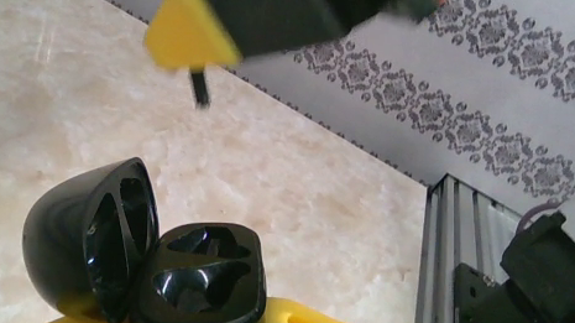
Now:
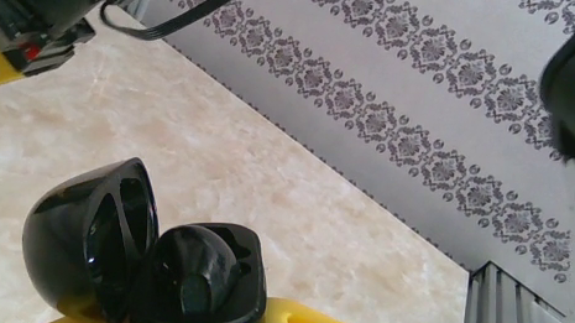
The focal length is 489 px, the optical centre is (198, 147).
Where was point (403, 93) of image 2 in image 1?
hidden
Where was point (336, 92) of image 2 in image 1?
hidden
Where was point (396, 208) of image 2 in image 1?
[352, 135]
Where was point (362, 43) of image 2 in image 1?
out of view
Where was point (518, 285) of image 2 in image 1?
[475, 192]
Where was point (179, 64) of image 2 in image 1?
[118, 19]
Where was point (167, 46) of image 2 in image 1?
[104, 2]
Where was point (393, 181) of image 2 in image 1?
[346, 108]
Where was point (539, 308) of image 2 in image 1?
[495, 211]
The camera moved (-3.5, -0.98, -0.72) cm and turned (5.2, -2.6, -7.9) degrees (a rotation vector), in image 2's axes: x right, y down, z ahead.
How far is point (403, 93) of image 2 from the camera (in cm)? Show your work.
Match in image 1: hidden, so can't triangulate
Depth ≈ 71.4 cm
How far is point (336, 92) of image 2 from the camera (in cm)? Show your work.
Match in image 1: hidden, so can't triangulate
Depth ≈ 76.4 cm
